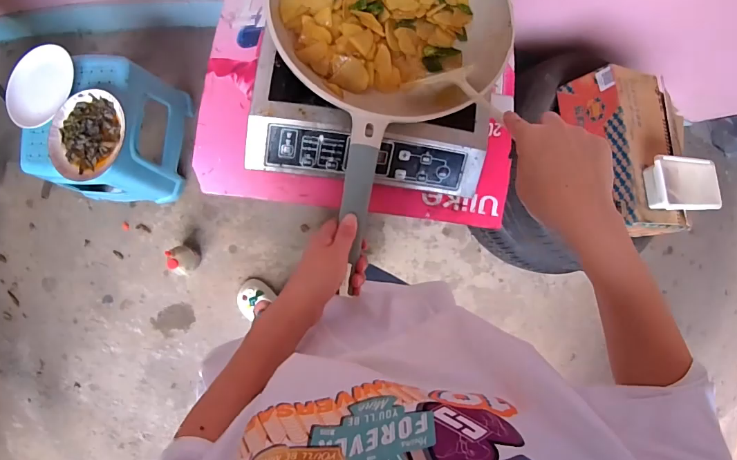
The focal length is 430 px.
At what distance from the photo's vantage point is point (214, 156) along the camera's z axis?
25.65 inches

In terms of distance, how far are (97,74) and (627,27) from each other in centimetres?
143.5

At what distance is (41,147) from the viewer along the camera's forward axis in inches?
29.86

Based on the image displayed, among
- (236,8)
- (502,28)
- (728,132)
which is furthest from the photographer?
(728,132)

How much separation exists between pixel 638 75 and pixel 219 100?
963mm

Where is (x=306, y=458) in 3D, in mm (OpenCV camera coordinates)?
(-41, 151, 251)

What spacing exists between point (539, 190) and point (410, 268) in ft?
3.860

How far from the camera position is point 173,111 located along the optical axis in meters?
1.105

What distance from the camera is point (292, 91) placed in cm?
56.5

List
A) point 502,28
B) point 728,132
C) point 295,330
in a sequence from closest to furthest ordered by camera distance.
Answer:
point 295,330, point 502,28, point 728,132

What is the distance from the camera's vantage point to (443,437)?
0.245m

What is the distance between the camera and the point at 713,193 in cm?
77.2

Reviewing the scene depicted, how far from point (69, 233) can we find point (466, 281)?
1448 mm

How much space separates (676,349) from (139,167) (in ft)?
3.697

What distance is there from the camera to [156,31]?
1218 millimetres

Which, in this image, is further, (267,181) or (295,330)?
(267,181)

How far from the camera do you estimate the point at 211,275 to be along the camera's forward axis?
132.9cm

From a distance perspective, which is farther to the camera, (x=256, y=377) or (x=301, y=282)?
(x=301, y=282)

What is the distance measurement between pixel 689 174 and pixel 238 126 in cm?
95.2

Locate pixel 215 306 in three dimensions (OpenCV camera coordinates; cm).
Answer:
(-51.1, 25.1, 134.5)

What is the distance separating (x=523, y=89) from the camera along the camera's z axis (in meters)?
1.023

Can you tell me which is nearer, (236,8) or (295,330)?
(295,330)

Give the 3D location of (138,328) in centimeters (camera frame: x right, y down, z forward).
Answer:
(-81.0, 33.7, 130.9)
